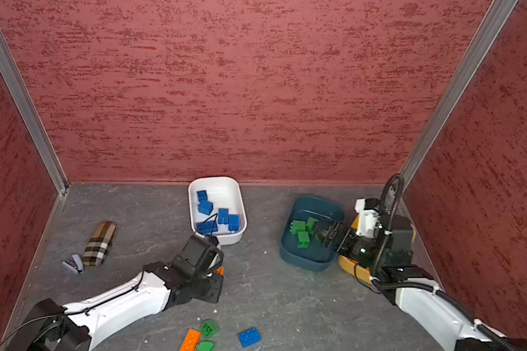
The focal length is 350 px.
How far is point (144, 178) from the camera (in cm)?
127.0
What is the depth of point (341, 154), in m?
1.165
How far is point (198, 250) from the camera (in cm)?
68.8
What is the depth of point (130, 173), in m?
1.239
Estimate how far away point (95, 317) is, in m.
0.490
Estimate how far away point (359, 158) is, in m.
1.180
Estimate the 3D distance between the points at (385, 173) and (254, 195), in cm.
46.4
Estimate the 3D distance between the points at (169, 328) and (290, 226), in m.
0.479
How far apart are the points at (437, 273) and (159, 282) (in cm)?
89.8
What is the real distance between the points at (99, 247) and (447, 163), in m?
1.041
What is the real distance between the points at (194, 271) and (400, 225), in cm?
40.7
